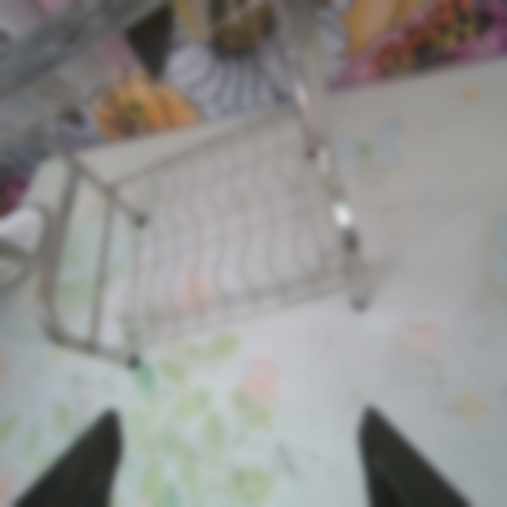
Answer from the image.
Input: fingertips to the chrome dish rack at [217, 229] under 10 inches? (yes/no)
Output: no
